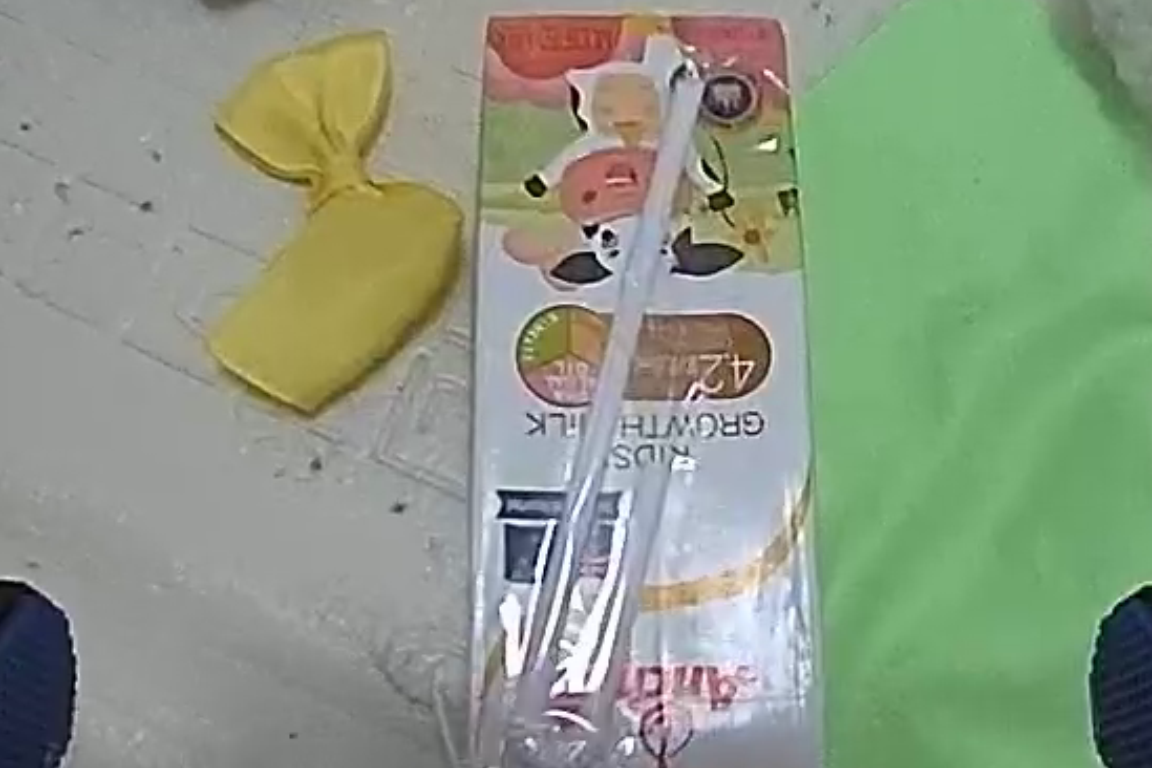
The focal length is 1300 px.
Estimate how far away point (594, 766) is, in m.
0.164
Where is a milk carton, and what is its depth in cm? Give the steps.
Location: (643, 408)
Endpoints: (475, 411), (808, 411)
Span in pixels = 808 - 475 = 333 px
Actual span: about 4.7 cm
Distance = focal length * actual span / span in pixels = 1300 * 4.7 / 333 = 18.3 cm
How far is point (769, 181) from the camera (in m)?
0.194
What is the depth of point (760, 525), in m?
0.175
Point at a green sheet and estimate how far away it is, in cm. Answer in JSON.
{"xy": [1006, 408], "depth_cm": 21.4}
